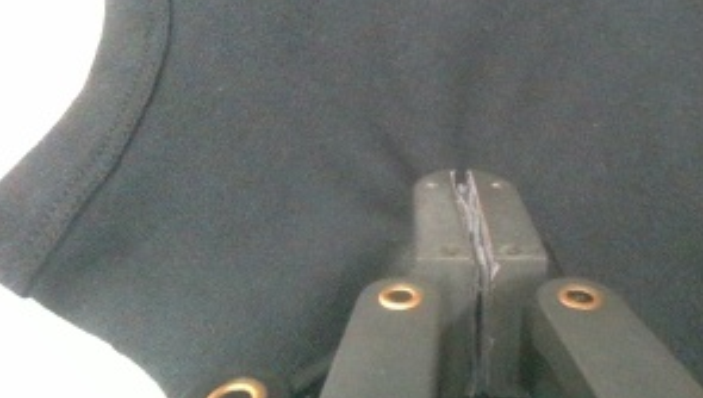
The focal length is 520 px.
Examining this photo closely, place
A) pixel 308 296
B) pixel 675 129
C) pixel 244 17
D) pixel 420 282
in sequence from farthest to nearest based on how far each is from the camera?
pixel 244 17 → pixel 675 129 → pixel 308 296 → pixel 420 282

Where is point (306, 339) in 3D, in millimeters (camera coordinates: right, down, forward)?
(-9, 30, 112)

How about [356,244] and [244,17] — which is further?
[244,17]

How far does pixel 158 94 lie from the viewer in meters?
0.142

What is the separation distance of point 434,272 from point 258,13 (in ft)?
0.375

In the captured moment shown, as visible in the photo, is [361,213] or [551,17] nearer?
[361,213]

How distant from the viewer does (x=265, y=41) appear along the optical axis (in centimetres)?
15.5

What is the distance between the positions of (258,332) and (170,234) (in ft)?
0.104

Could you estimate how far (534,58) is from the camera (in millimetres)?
151

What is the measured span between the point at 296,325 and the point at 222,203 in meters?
0.036

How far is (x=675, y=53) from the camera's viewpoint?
5.94 inches

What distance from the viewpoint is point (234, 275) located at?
11.9 centimetres

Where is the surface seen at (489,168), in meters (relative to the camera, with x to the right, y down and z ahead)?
(0.038, -0.008, 0.137)

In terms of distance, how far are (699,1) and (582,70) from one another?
0.174ft

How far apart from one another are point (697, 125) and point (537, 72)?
0.159ft

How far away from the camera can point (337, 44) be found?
155 mm

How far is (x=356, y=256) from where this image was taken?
0.394ft

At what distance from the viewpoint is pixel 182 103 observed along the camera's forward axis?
0.142m

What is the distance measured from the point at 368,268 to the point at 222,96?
6.4cm

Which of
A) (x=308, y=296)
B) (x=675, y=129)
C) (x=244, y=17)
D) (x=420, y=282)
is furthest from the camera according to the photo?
(x=244, y=17)

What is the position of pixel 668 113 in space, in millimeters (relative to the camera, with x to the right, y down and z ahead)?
(93, -25, 140)

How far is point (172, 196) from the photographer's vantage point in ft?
0.420

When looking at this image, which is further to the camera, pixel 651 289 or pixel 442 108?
pixel 442 108
